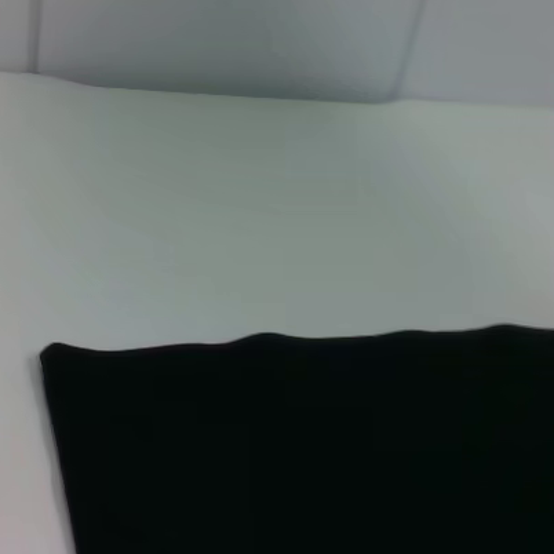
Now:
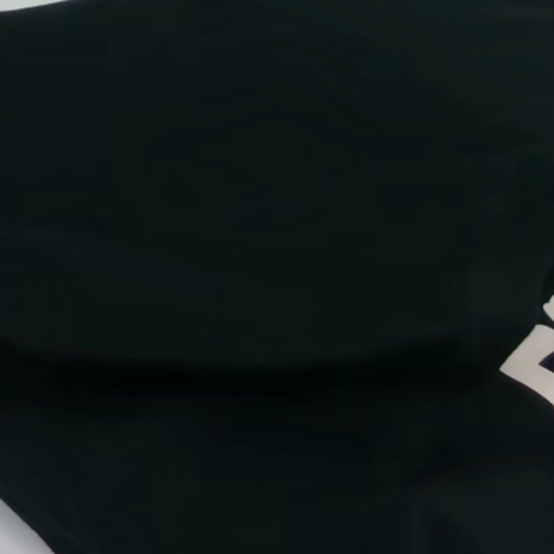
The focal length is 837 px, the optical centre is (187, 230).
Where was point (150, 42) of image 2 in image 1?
[453, 409]
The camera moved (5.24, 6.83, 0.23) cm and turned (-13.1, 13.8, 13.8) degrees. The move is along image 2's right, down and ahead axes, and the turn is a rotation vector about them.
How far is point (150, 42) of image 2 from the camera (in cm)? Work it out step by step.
Match in image 1: (453, 409)
Lens distortion: small
Without the rotation = (453, 409) rotated by (13.1, -13.8, -13.8) degrees = (252, 171)
Disparity in y = 171 - 42 = 129 px
Pixels from centre = 171 - 230 = -59 px
Depth = (focal length * move down - pixels from centre * move ahead) / disparity = (837 * 6.83 - (-59) * 0.23) / 129 = (5716.71 - (-13.57)) / 129 = 5730.28 / 129 = 44.4 cm
